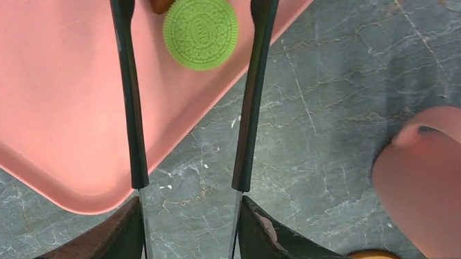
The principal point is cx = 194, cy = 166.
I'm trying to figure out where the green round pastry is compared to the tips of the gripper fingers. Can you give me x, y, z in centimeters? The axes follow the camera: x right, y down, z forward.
[0.6, -9.9, 2.1]
